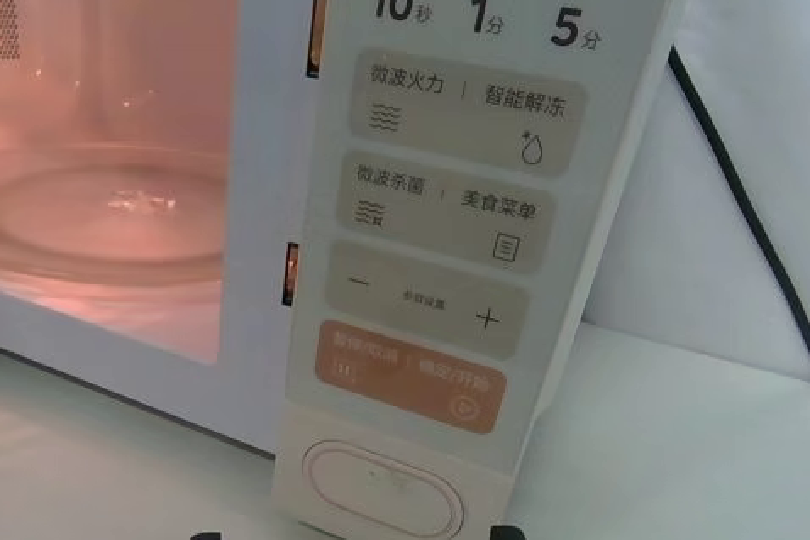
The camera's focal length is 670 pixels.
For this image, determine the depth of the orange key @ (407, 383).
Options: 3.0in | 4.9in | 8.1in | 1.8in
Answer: 8.1in
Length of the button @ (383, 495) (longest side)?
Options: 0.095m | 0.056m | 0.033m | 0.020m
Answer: 0.056m
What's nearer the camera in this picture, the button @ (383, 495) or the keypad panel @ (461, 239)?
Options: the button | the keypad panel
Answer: the keypad panel
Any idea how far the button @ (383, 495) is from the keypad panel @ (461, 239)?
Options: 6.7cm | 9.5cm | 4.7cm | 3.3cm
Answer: 9.5cm
